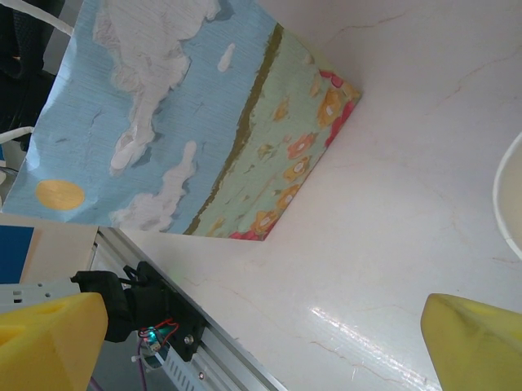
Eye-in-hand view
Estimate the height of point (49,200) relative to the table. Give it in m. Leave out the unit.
0.246

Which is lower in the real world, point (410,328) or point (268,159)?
point (410,328)

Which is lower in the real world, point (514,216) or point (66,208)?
point (514,216)

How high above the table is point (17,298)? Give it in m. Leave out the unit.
0.214

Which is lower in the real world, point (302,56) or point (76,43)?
point (302,56)

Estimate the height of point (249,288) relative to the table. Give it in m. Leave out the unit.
0.000

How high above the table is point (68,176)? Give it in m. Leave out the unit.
0.243

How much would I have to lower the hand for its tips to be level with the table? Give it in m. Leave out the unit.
0.240

